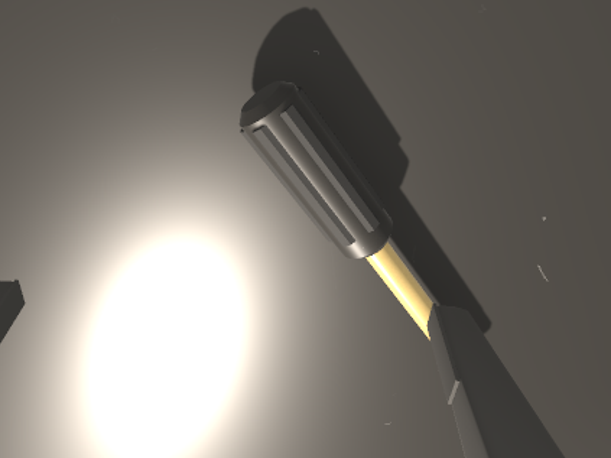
As far as I can tell, the spot at 45,399 is 24 cm from the camera.
The screwdriver at 328,185 has a depth from the camera of 16 cm.
The distance from the camera to the spot at 317,155 is 15 cm.
In this image, the depth of the spot at 452,265 is roughly 20 cm.
The z-distance from the camera to the spot at 377,211 is 17 cm.
As far as I can tell, the spot at 542,81 is 16 cm from the camera.
